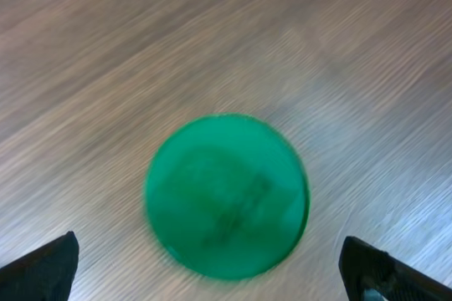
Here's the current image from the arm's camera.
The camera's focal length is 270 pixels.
What distance separates the green lid from the camera?

Around 7.4 in

How far do I shift left or right to line up with the green lid?

Right 0.5 in

